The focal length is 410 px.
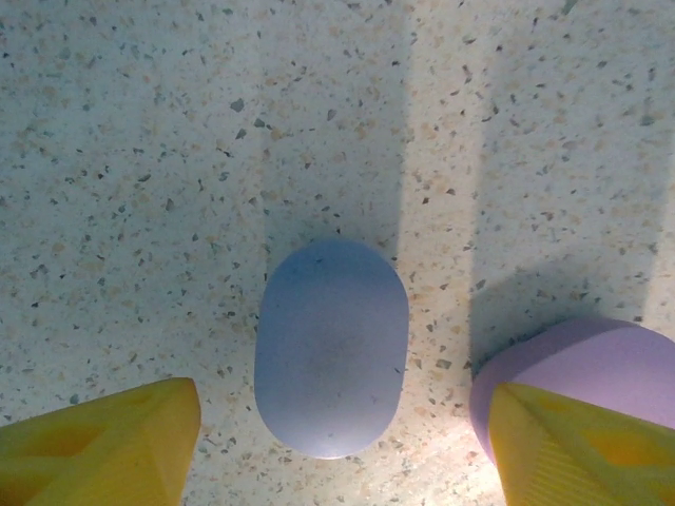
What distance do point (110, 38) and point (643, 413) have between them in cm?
19.0

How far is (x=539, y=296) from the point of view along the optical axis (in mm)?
132

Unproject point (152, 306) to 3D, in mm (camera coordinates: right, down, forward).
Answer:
(-60, 17, 133)

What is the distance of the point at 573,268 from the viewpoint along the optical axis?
5.17 inches

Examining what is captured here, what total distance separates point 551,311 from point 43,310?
0.17 meters

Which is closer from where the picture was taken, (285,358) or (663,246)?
(285,358)

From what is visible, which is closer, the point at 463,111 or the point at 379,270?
the point at 379,270

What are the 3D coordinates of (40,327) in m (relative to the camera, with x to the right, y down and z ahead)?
(-0.097, 0.025, 0.133)

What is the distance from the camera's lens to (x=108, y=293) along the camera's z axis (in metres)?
0.13

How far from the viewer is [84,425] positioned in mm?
68

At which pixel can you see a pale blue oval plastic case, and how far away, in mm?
(331, 345), 106 mm

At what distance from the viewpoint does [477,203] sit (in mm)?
131

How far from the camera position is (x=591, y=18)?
0.419ft

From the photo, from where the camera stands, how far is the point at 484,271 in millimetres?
131

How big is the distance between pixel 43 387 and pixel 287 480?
86 mm

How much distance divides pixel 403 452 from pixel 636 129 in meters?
0.13

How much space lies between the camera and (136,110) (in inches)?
5.11
